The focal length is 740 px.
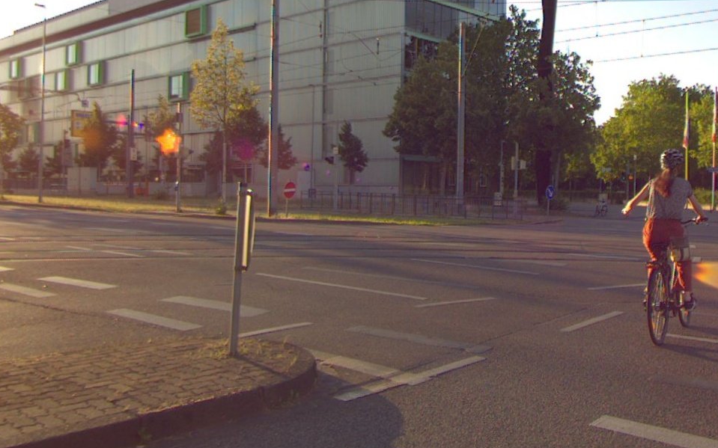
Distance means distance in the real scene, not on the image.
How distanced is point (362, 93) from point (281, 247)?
57262 millimetres

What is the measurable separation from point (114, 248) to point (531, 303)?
7.57 meters

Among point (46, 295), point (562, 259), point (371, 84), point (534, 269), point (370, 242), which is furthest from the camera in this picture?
point (371, 84)

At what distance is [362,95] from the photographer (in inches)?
2701

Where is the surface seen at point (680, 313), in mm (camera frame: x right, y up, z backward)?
(3175, -843, -7065)

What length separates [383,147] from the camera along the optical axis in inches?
2625

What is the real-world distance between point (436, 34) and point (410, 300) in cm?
4769

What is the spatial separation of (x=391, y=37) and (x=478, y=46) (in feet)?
31.6

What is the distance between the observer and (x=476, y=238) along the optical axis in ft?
46.8

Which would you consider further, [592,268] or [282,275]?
[592,268]

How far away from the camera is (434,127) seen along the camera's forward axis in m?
54.0

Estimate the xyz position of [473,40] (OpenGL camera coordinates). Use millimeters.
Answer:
(9682, 14869, -60795)

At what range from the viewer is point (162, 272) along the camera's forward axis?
9.90m

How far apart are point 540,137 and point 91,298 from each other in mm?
52474

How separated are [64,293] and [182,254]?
3.46 metres

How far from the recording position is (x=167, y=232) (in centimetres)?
1542

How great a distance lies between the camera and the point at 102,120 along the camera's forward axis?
5930 cm

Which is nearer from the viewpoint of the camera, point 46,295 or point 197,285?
point 46,295

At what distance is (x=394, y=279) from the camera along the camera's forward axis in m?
9.31

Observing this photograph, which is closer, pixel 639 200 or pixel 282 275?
pixel 639 200

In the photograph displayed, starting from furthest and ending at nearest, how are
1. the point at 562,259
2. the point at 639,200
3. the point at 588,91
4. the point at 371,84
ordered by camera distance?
1. the point at 371,84
2. the point at 588,91
3. the point at 562,259
4. the point at 639,200

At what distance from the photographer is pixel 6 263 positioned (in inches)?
433

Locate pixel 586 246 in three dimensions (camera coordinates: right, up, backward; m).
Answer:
(4.00, -0.38, -12.67)
